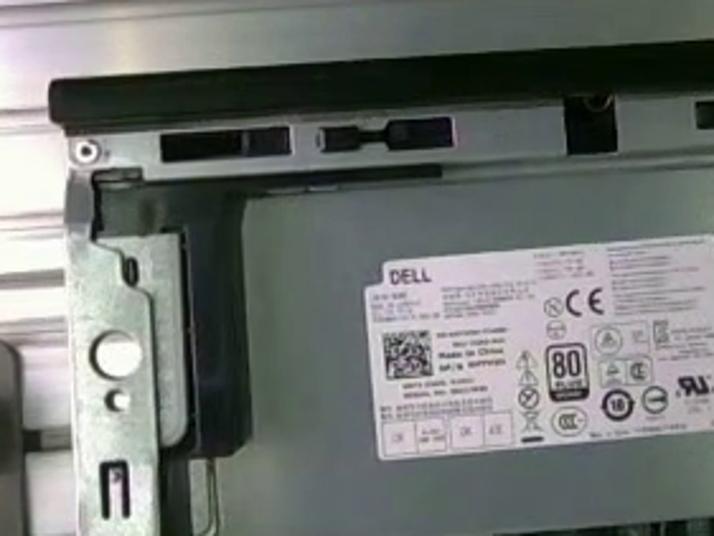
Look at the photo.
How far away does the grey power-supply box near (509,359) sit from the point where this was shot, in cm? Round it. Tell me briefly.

The camera is 22 centimetres from the grey power-supply box near (509,359).

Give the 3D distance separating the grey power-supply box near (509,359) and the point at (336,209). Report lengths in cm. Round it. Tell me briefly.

They're about 5 centimetres apart.

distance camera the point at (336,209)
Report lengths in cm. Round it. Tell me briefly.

22 centimetres from the camera.

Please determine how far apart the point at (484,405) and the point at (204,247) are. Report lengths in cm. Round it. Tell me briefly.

Around 7 centimetres.

